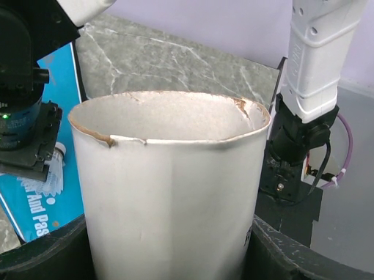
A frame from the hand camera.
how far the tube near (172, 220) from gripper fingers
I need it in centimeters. ~6.7 cm
